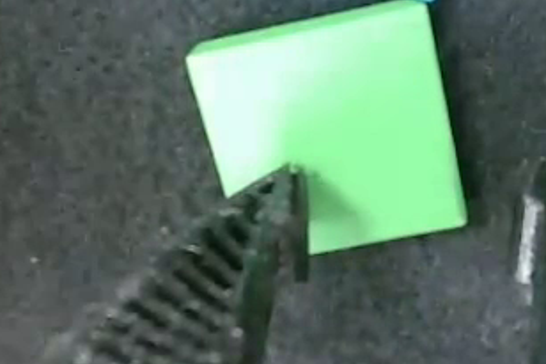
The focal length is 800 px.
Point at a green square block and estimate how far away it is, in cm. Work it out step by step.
Location: (337, 94)
Opposite edges: (216, 156), (445, 110)
Apparent size = √((445 - 216)² + (156 - 110)²) = 234 px
Actual size ≈ 3.5 cm
Depth = focal length × actual size / apparent size = 800 × 3.5 / 234 = 12.0 cm
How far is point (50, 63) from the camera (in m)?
0.125
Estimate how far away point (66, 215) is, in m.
0.131
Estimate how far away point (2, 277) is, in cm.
13.4
